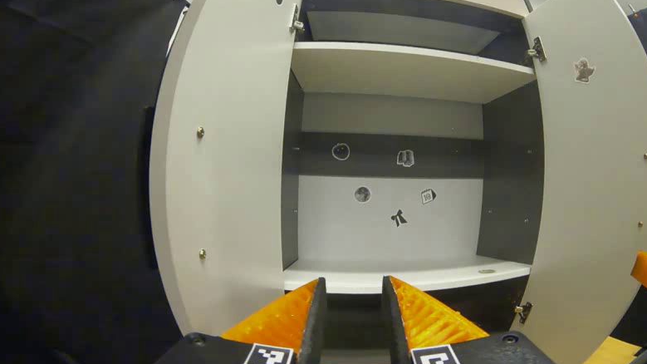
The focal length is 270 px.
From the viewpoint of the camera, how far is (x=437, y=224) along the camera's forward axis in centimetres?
61.3

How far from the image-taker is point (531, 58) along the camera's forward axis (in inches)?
12.40

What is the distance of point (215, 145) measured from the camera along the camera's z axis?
0.183m

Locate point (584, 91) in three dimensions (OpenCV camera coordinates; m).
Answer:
(0.355, -0.139, 0.210)

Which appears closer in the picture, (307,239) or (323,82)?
(323,82)

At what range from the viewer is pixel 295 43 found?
0.346 m

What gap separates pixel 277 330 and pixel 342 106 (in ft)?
1.873

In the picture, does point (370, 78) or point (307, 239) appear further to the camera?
point (307, 239)

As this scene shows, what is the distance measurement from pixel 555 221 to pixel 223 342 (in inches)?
17.82

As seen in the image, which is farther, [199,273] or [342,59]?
[342,59]

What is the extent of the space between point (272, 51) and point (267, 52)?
0.021m

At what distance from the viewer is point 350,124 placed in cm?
60.0

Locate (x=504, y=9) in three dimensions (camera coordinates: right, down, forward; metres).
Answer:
(0.322, -0.363, 0.304)

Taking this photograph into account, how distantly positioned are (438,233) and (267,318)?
0.605 m

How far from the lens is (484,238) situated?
55.6 cm

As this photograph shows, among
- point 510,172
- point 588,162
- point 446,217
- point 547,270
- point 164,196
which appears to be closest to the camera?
point 164,196

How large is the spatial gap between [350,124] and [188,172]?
1.623 feet

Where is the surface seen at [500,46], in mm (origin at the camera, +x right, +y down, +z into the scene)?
(377, -337, 413)

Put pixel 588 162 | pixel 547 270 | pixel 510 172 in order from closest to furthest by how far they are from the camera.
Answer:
pixel 588 162 → pixel 547 270 → pixel 510 172

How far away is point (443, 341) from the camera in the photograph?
76 mm

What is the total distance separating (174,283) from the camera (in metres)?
0.132

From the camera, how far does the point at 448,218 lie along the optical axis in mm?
608

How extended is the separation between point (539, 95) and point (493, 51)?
0.207 meters
